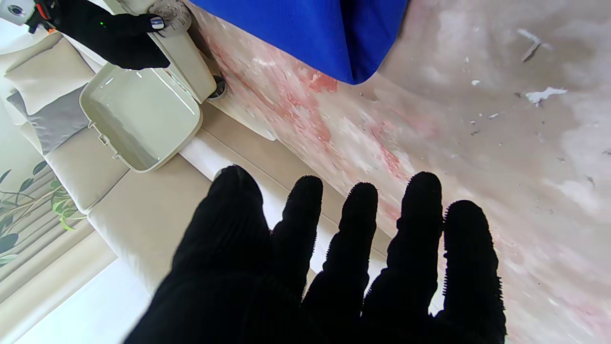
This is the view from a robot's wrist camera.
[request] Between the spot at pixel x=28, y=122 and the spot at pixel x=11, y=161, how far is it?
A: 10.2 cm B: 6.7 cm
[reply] A
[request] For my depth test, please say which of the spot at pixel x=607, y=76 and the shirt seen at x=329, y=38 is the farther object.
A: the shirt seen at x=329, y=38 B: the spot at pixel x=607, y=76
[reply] A
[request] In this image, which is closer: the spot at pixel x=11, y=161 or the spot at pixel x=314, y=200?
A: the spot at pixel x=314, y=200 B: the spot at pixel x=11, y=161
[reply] A
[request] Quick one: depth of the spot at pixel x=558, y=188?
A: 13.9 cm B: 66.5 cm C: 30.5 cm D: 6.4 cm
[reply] A
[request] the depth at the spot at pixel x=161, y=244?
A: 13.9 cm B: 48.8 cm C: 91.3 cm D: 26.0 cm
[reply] B
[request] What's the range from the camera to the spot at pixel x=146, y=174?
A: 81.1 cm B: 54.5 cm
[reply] B
